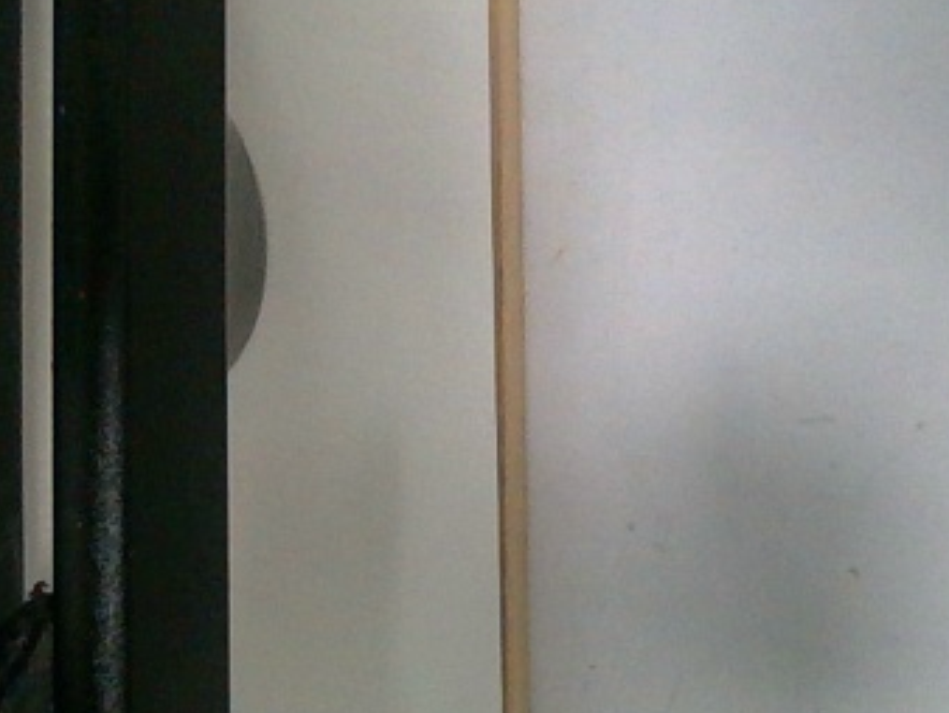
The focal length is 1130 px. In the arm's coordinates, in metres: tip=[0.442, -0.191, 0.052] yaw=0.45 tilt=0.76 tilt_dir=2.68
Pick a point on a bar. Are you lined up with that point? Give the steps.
Bar: at (136, 214)
Going straight down, the gripper lands at: (774, 491)
Gap right in the picture ≈ -0.019 m
Gap up in the picture ≈ 0.030 m
Picture right, in the arm's axes = (cos(yaw), sin(yaw)) = (cos(0.45), sin(0.45)) = (0.900, 0.435)
Picture up, in the arm's axes = (-sin(yaw), cos(yaw)) = (-0.435, 0.900)
Move = gap right × picture right + gap up × picture up = -0.019 × (0.900, 0.435) + 0.030 × (-0.435, 0.900) = (-0.030, 0.019) m
Goal = tip + move = (0.442, -0.191) + (-0.030, 0.019) = (0.412, -0.172) m
Distance to move = √((-0.030)² + 0.019²) = 0.036 m
Lined up (within 0.02 m)? 0.036 ≥ 0.02, so no
